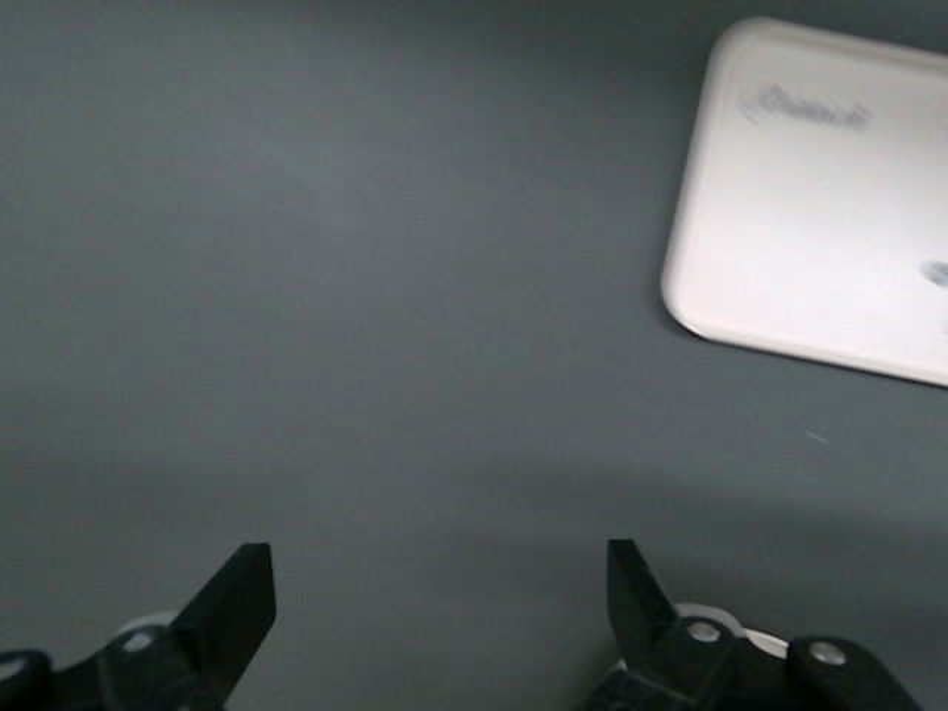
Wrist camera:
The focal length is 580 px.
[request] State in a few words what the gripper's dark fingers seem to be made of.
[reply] Black plastic, it seems
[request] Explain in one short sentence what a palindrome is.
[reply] A palindrome is a word or phrase that reads the same forwards and backwards.
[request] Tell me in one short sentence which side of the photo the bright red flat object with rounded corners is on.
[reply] The flat object with rounded corners is white, not red, and it's on the right side.
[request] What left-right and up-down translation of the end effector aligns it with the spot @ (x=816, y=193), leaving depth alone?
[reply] Move the gripper 10.0 inches right and 6.4 inches up.
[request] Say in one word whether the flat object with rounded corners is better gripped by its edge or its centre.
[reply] Edge
